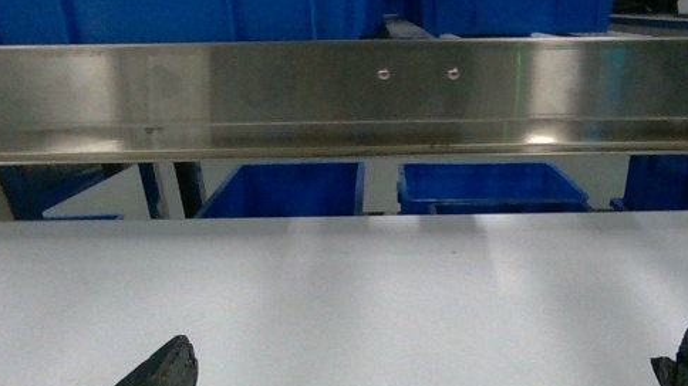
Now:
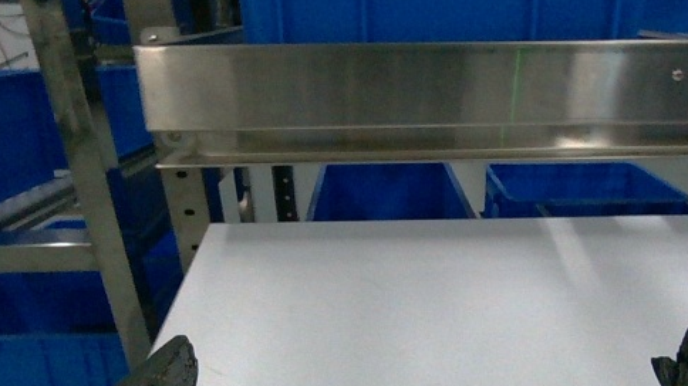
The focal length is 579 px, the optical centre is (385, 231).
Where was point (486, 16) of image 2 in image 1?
[188, 17]
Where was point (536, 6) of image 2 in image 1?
[233, 7]
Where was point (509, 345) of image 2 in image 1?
hidden
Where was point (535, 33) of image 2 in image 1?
[235, 34]
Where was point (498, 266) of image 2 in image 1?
[226, 262]
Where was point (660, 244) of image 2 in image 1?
[402, 242]
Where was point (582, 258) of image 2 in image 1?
[313, 256]
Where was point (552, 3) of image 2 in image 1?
[251, 4]
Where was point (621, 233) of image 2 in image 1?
[370, 231]
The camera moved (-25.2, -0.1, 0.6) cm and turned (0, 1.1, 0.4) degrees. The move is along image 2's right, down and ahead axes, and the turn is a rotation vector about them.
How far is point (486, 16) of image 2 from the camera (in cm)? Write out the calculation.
In image 1: (188, 17)
Lens distortion: small
With the camera's turn undone = (188, 17) rotated by (0, -1.1, -0.4) degrees = (174, 17)
Parallax in x = 174 - 486 = -312 px
Pixels from centre = 174 - 385 = -211 px
Depth = (focal length * move right - pixels from centre * move ahead) / parallax = (579 * (-25.2) - (-211) * 0.6) / (-312) = (-14590.8 - (-126.6)) / (-312) = -14464.2 / (-312) = 46.4 cm
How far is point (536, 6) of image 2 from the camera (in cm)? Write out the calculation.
In image 1: (233, 7)
Lens distortion: small
With the camera's turn undone = (233, 7) rotated by (0, -1.1, -0.4) degrees = (219, 7)
Parallax in x = 219 - 536 = -317 px
Pixels from centre = 219 - 385 = -166 px
Depth = (focal length * move right - pixels from centre * move ahead) / parallax = (579 * (-25.2) - (-166) * 0.6) / (-317) = (-14590.8 - (-99.6)) / (-317) = -14491.2 / (-317) = 45.7 cm
